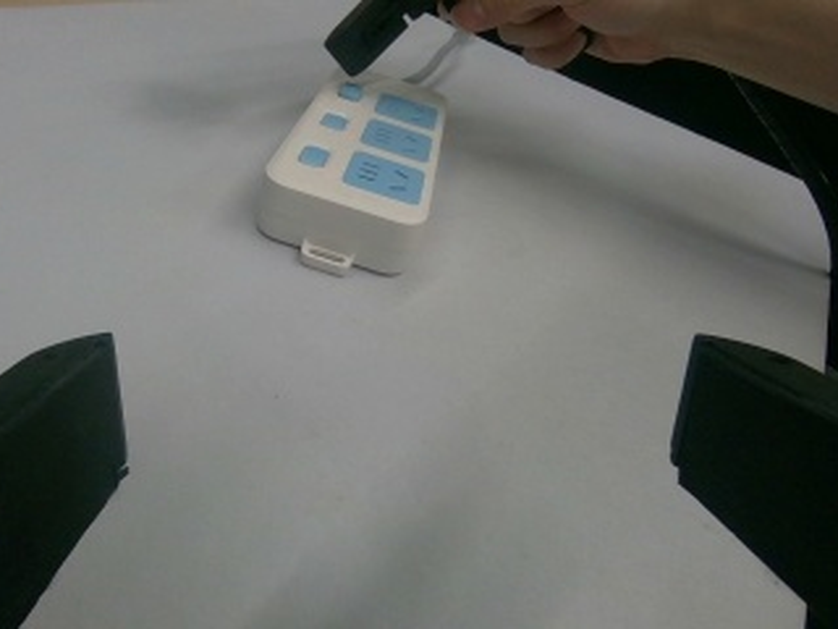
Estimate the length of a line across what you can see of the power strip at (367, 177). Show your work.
Real size ~ 7.0 cm
Edge pixels: (276, 154), (431, 193)
Size in the image = sqrt((431 - 276)**2 + (193 - 154)**2) = 160 px
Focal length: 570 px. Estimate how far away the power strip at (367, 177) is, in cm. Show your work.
Depth = focal length * real size / size in the image = 570 * 7.0 / 160 = 24.9 cm
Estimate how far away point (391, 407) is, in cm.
19.3
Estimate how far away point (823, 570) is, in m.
0.069
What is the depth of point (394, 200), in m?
0.239
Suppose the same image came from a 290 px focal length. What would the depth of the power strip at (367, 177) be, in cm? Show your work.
Depth = focal length * real size / size in the image = 290 * 7.0 / 160 = 12.7 cm
